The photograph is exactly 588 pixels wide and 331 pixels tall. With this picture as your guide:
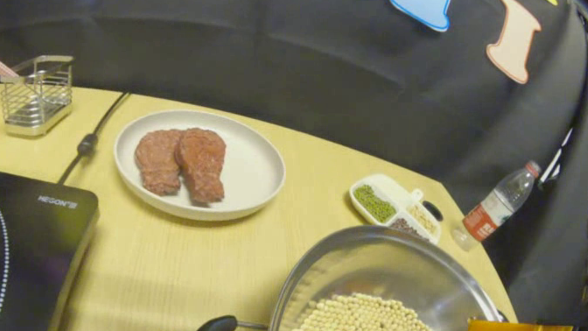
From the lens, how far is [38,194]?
14.8 cm

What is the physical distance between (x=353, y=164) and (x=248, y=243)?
33.1 centimetres

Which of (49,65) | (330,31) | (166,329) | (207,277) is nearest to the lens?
(166,329)

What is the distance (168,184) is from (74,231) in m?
0.122

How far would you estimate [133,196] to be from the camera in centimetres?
25.2

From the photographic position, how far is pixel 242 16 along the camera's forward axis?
0.423m

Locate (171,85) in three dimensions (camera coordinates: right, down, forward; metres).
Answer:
(-0.223, -0.182, 0.476)

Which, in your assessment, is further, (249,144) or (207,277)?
(249,144)

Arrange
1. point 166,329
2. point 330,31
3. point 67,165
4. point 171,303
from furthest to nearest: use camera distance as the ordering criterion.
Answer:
point 330,31, point 67,165, point 171,303, point 166,329

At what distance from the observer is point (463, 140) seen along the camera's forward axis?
0.661 metres

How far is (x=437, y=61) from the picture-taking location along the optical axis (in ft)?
1.714

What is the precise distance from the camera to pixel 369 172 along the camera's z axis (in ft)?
1.779

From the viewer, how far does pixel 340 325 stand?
0.210 m

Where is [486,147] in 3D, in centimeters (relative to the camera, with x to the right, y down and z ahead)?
(57.3, -9.1, 68.7)

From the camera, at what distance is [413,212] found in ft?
1.493

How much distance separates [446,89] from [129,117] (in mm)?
649

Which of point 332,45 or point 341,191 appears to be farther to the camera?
point 332,45

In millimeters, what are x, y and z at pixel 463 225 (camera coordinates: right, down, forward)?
(344, 116, 476)

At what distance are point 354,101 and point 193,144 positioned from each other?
0.366 meters

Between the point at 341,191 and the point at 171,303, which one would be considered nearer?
the point at 171,303

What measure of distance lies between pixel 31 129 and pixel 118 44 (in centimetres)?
25.2

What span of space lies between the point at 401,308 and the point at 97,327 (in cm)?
29.2

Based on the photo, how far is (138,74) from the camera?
44.7cm
